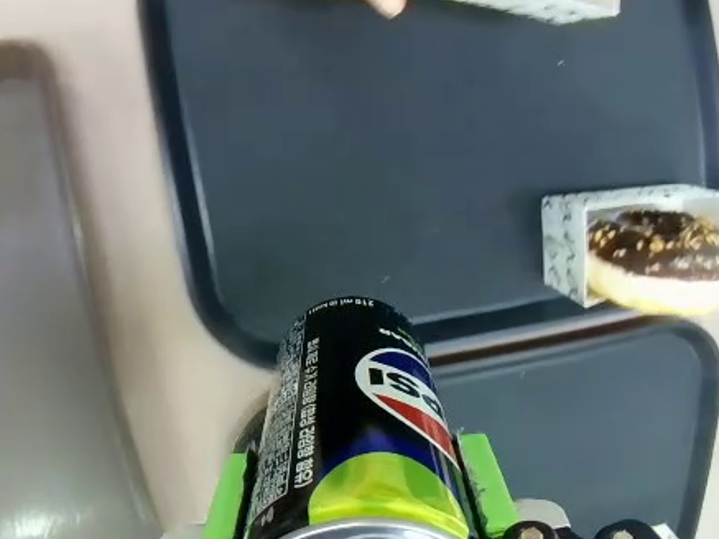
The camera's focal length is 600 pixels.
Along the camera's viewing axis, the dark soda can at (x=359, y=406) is 5in out.
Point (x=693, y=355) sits 15in from the camera.
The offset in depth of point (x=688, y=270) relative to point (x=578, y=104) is -3in.
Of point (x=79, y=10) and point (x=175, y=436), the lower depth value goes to point (x=79, y=10).
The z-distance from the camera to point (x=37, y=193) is 12in.
